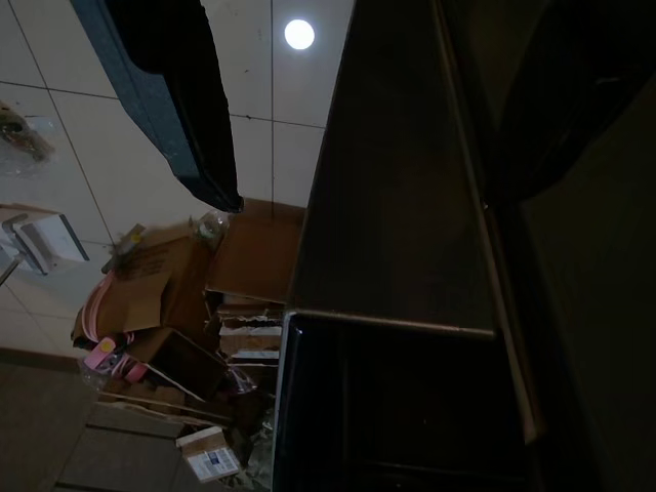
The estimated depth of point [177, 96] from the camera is 0.070 meters.
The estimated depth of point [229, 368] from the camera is 1.130 meters.
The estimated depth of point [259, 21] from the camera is 0.834 meters.
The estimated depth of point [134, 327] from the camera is 1.015 meters.
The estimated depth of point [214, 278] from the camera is 0.980 meters.
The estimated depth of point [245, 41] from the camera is 0.858 meters.
